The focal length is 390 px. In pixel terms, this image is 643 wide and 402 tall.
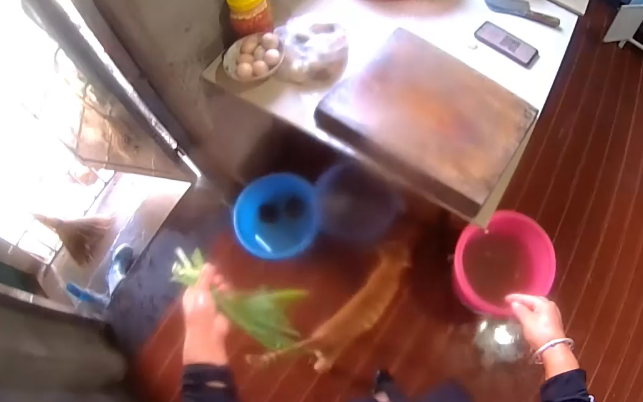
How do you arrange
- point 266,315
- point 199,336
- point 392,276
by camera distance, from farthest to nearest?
1. point 392,276
2. point 266,315
3. point 199,336

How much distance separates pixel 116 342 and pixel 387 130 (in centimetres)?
136.0

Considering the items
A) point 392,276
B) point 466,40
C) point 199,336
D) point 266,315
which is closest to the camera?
point 199,336

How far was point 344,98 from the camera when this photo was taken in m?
0.795

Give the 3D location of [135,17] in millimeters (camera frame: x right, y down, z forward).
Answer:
(-447, -418, 746)

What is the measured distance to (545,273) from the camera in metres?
1.010

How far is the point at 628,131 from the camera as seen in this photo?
1458 millimetres

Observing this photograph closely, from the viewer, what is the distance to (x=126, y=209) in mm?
1901

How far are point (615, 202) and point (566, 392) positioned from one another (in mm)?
1420

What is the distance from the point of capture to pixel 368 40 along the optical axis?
0.905m

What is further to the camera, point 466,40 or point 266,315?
point 466,40

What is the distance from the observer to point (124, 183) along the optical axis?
2071 millimetres

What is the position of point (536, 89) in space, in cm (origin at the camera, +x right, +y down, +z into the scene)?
(50.4, -26.7, 78.4)

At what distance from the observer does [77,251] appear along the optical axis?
1.853 m

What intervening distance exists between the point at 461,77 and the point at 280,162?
0.845 m

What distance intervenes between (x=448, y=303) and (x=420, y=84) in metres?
0.815

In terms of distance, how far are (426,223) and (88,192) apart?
1825mm

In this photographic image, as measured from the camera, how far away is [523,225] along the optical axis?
3.522 ft

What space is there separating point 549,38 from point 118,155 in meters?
2.114

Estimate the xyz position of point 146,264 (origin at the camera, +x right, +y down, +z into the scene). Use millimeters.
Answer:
(-764, 273, 1533)

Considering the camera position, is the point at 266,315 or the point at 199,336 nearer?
the point at 199,336

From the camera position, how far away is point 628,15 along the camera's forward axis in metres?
1.357
